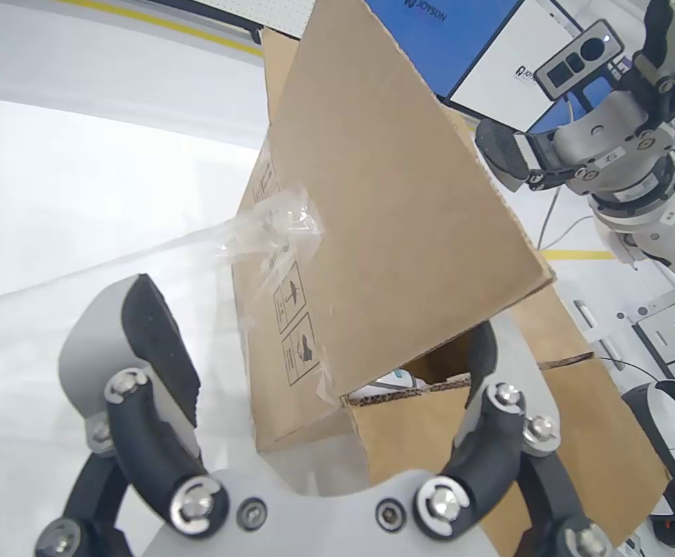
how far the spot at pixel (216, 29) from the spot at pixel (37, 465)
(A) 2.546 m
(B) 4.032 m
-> A
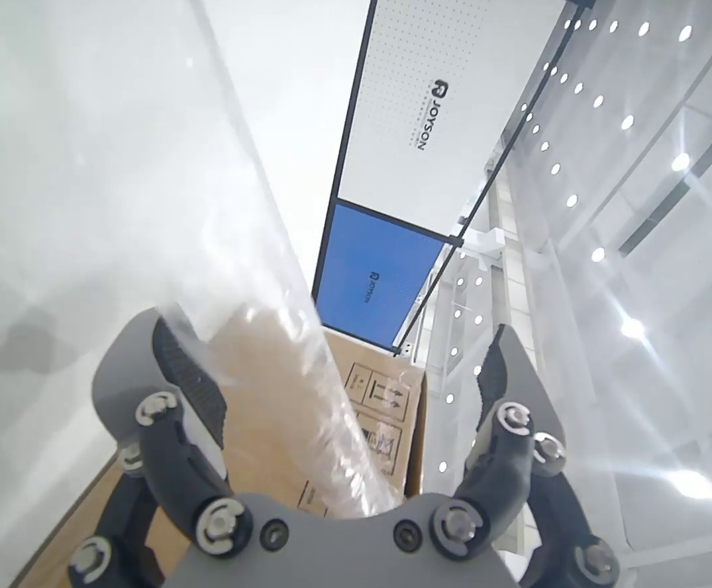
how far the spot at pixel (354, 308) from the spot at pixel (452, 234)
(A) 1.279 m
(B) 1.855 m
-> A
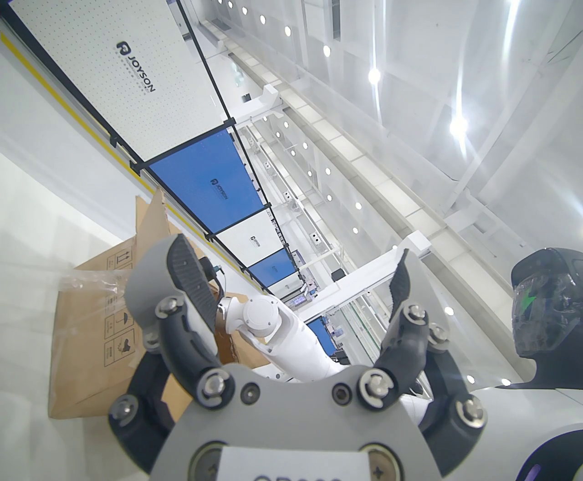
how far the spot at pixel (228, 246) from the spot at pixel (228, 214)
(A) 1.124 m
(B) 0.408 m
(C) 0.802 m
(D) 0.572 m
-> C
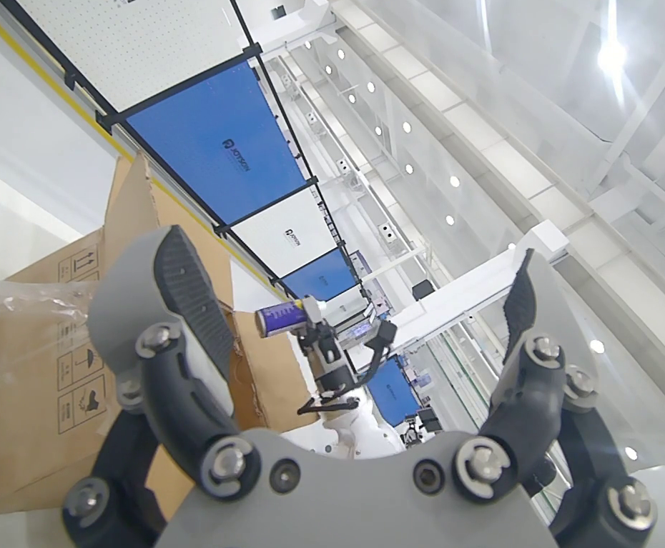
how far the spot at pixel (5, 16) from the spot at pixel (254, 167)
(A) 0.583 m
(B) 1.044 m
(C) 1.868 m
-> C
